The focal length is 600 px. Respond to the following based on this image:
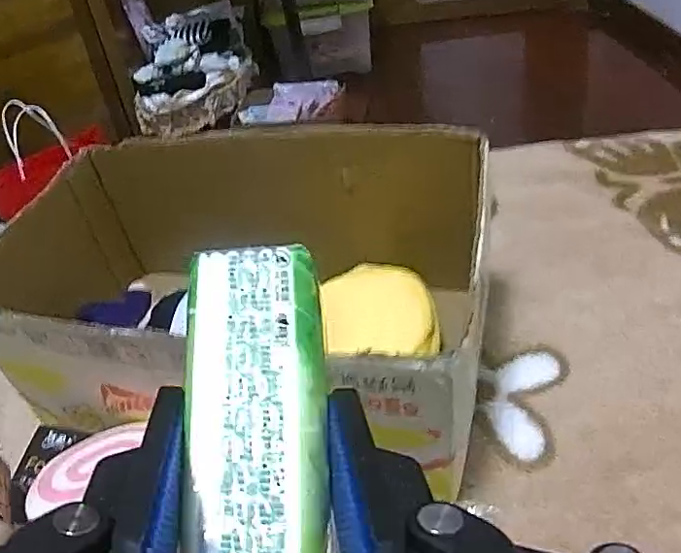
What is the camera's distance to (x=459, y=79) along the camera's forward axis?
63.79 inches

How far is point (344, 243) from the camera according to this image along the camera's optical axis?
35.0cm

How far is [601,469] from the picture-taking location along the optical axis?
256 millimetres

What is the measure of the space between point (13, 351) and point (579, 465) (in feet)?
0.913

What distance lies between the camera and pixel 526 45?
1750mm

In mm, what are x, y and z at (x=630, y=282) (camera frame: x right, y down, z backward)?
(178, 5, -337)

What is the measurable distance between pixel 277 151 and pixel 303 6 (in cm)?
126.1

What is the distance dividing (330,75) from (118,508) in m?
1.622

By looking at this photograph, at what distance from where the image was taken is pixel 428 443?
220 millimetres

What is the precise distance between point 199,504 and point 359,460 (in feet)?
0.092

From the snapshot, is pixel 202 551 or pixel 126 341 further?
pixel 126 341

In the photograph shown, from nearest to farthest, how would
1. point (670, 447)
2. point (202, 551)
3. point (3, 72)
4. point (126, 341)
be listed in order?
1. point (202, 551)
2. point (126, 341)
3. point (670, 447)
4. point (3, 72)

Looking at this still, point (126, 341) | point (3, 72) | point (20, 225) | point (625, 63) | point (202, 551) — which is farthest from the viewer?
point (625, 63)

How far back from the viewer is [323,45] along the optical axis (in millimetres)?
1514

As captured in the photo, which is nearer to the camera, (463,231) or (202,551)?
(202,551)

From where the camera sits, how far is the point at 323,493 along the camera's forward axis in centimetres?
10.2

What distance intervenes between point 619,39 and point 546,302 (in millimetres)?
1809

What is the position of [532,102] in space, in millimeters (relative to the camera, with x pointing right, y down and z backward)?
(519, -451, -1488)

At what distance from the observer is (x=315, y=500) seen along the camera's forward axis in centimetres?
9.9

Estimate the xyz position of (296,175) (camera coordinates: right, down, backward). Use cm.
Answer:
(-2.4, -5.6, -32.6)

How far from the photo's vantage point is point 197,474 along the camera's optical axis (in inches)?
3.83

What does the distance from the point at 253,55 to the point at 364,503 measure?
156.3cm
